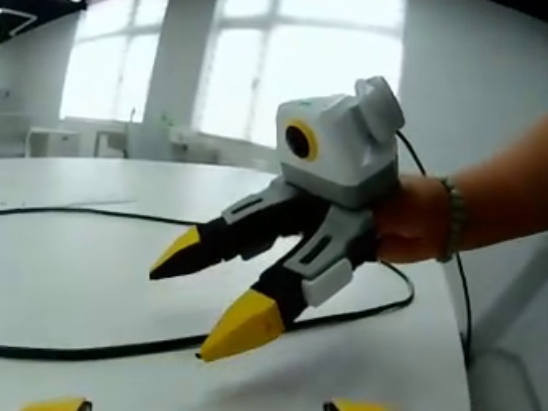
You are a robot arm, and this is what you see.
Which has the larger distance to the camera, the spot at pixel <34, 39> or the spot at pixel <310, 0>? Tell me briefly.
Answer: The spot at pixel <34, 39> is the more distant one.
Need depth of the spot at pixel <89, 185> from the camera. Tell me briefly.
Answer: It's roughly 65.2 cm from the lens.
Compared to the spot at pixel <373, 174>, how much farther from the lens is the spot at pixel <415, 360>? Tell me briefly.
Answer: The spot at pixel <415, 360> sits 6.1 cm further back.
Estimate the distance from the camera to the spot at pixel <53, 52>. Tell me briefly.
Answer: It's about 427.4 cm away.
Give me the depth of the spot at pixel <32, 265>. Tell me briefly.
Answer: Depth: 25.2 cm.
